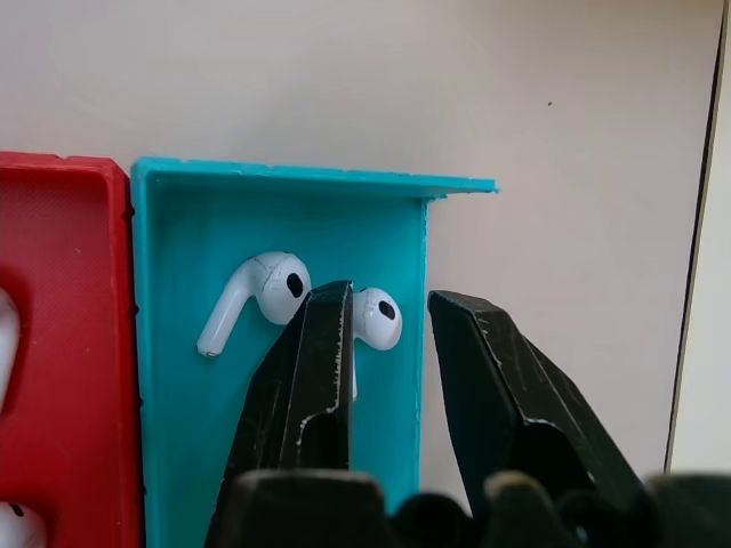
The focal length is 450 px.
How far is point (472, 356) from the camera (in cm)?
7.4
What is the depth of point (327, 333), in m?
0.071
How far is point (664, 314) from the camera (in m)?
0.177
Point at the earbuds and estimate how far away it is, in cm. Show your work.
Pixel: (374, 317)
Edge pixels: (377, 288), (377, 348)
Size in the image = 348 - 288 = 60 px
Physical size ~ 1.4 cm
Distance from the camera = focal length * physical size / size in the image = 450 * 1.4 / 60 = 10.5 cm
